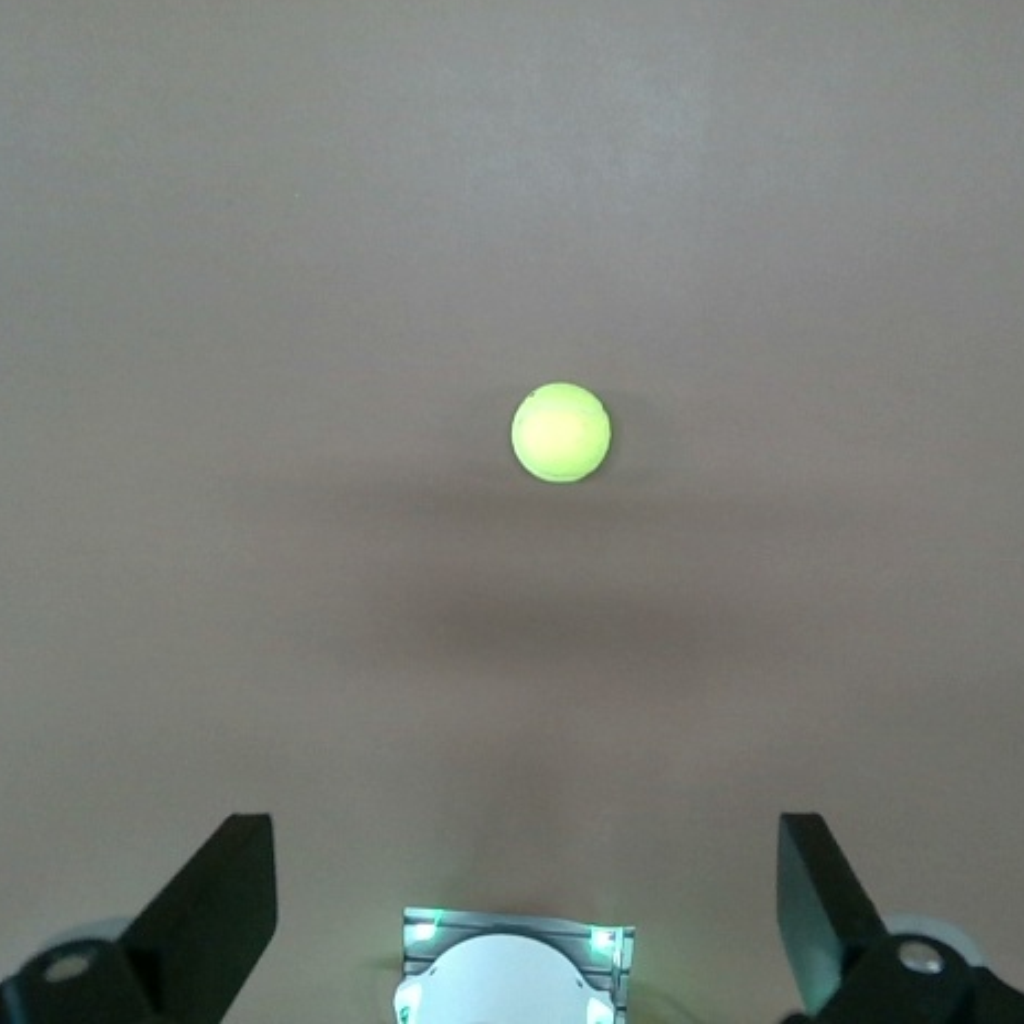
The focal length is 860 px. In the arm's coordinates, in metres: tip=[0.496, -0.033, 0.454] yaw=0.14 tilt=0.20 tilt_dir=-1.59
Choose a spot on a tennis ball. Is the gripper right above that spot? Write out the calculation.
Tennis ball: at (559, 422)
Going straight down, the gripper lands at: (586, 420)
Offset right in the picture ≈ -0.017 m
Offset up in the picture ≈ -0.001 m
Picture right, in the arm's axes = (cos(yaw), sin(yaw)) = (cos(0.14), sin(0.14)) = (0.990, 0.140)
Picture up, in the arm's axes = (-sin(yaw), cos(yaw)) = (-0.140, 0.990)
Move = offset right * picture right + offset up * picture up = -0.017 * (0.990, 0.140) + (-0.001) * (-0.140, 0.990) = (-0.017, -0.003) m
Goal = tip + move = (0.496, -0.033) + (-0.017, -0.003) = (0.479, -0.036) m
Distance to move = sqrt((-0.017)^2 + (-0.003)^2) = 0.017 m
Lined up (within 0.02 m)? 0.017 < 0.02, so yes
